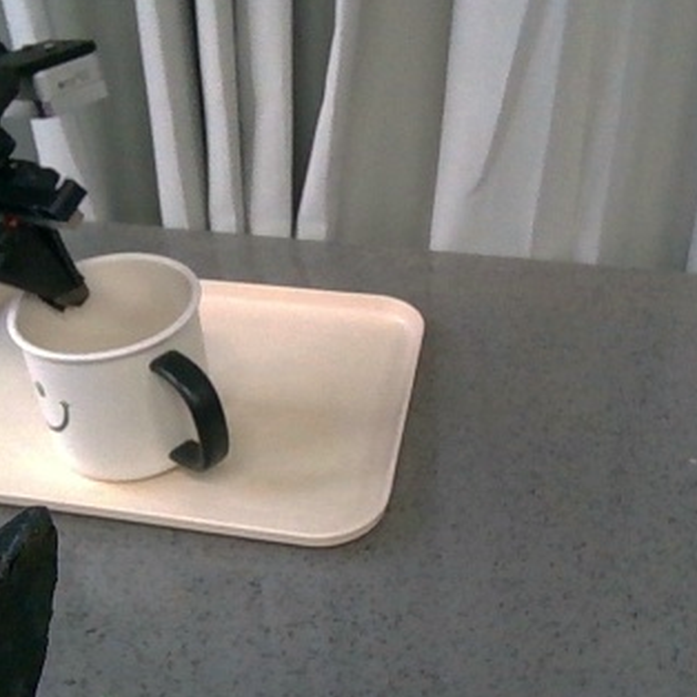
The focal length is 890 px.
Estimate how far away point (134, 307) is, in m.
0.494
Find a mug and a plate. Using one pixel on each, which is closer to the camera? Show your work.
Mug: pixel (112, 385), depth ~ 41.9 cm
Plate: pixel (309, 465), depth ~ 47.2 cm
Depths: 41.9 < 47.2
Closer to the camera: mug
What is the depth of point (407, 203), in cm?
69.1
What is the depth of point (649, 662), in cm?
36.5
